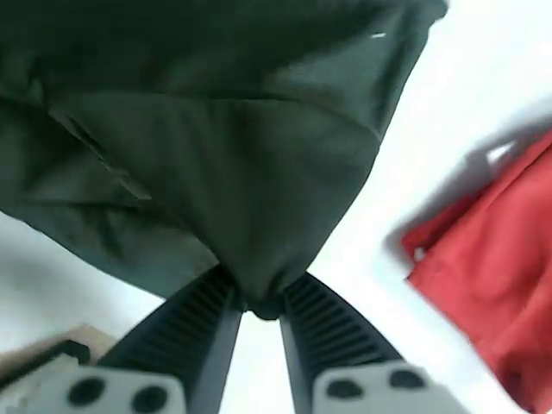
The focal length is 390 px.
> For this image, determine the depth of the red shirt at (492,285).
21.6 cm
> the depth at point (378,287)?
24.0 cm
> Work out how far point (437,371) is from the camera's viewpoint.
26.2 cm
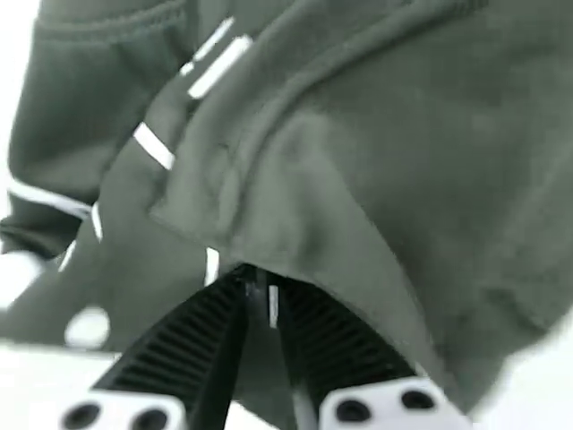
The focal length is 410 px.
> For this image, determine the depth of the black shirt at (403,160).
12.4 cm
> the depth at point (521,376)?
15.6 cm
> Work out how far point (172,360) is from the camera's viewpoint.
8.7 cm
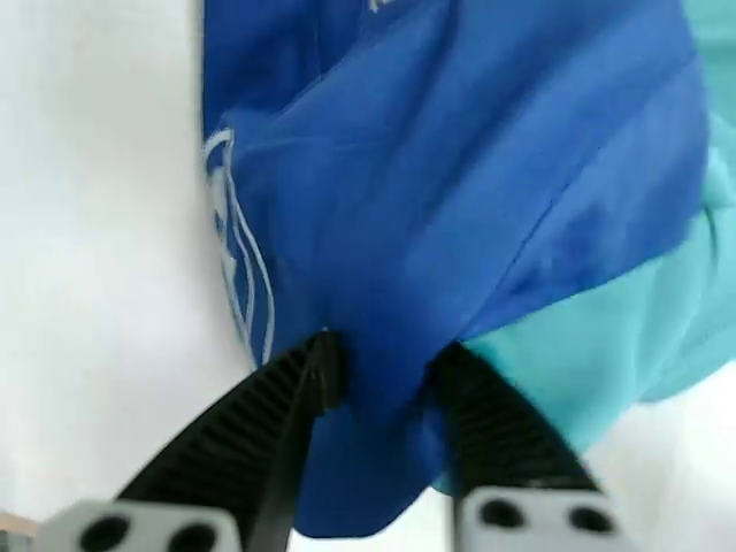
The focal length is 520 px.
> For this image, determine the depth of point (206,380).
25.5 cm
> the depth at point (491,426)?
9.8 cm
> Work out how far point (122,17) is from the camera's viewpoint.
21.9 cm
